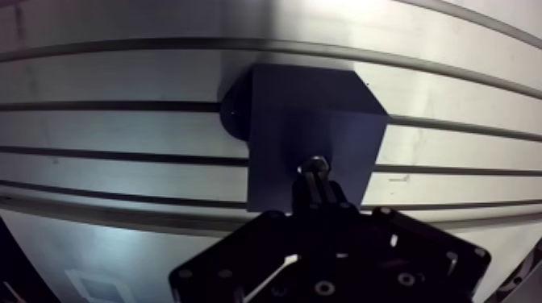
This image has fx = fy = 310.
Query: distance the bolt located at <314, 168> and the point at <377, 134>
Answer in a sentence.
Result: I'd say 0.039 metres.
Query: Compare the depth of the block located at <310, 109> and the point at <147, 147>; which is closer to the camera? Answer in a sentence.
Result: The block located at <310, 109> is in front.
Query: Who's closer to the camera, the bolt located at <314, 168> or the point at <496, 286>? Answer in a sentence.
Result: That's the bolt located at <314, 168>.
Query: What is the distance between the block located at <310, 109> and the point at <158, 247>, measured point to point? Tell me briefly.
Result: About 0.238 metres apart.
